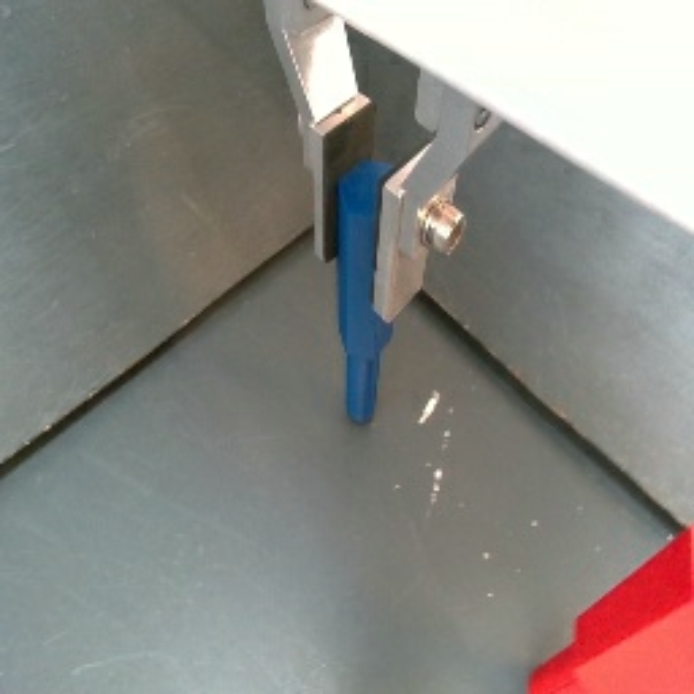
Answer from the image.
Q1. camera to the spot at pixel (302, 204) distance pls
A1. 10.6 inches

Q2. Please tell me the depth of the spot at pixel (424, 432) as seen from the camera.
A2. 8.3 inches

Q3. Can you tell how far the peg @ (356, 340) is from the camera?
A3. 6.8 inches

Q4. Can you tell me whether the spot at pixel (150, 348) or the spot at pixel (665, 443) is closer to the camera?
A4. the spot at pixel (665, 443)

Q5. which one is more distant the spot at pixel (407, 651) or the spot at pixel (665, 654)
A5. the spot at pixel (407, 651)

Q6. Give me the range from the camera to the spot at pixel (172, 546).
A6. 7.2 inches

